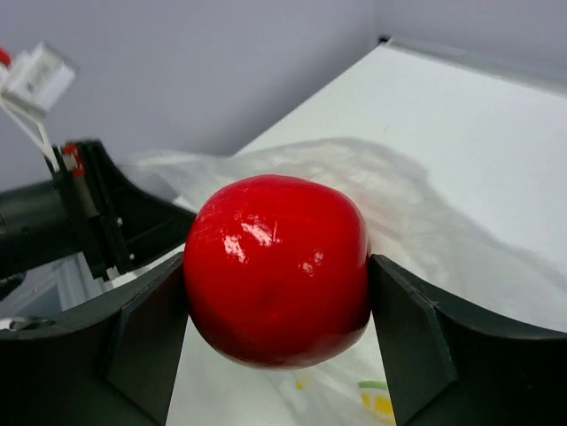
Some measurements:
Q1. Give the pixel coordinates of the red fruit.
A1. (275,266)

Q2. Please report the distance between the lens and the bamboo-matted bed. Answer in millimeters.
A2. not in view

